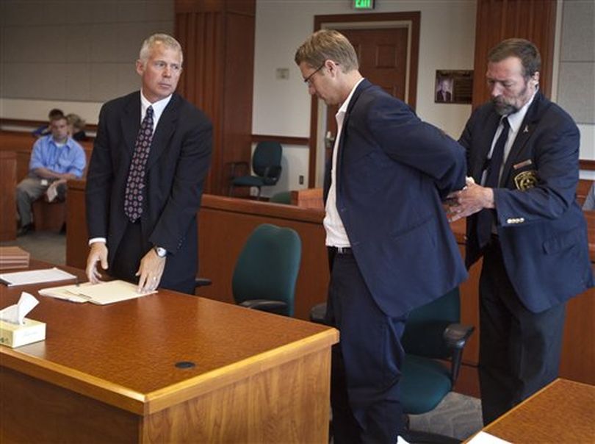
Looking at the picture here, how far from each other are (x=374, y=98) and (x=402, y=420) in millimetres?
1105

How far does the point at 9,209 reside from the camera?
8102 mm

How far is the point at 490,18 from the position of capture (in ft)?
26.2

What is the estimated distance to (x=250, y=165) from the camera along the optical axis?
34.1 feet

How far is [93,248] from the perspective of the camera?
308 cm

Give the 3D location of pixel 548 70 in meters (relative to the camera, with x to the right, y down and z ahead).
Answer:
(2.29, -1.38, 7.91)

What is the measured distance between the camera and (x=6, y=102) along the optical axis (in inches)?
505

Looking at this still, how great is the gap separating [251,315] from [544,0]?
6058 millimetres

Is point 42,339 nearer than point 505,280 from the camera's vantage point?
Yes

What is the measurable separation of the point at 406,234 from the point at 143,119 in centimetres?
111

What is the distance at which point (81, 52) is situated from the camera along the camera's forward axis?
11.8 meters

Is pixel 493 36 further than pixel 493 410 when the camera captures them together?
Yes

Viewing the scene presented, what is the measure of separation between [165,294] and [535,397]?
4.41ft

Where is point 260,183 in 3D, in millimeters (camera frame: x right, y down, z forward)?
(-414, -430, 9656)

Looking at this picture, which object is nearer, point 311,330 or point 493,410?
point 311,330

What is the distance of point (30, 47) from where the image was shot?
1244cm

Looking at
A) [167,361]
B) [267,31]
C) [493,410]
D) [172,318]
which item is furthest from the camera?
[267,31]

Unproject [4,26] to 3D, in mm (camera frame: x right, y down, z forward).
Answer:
(-4310, -2883, 12750)

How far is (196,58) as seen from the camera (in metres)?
10.0

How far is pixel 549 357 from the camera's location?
2.88m

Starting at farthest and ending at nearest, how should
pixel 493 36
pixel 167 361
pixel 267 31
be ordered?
pixel 267 31 > pixel 493 36 > pixel 167 361

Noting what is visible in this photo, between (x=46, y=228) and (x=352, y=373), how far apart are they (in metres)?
6.66

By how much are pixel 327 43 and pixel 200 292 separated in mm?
2717
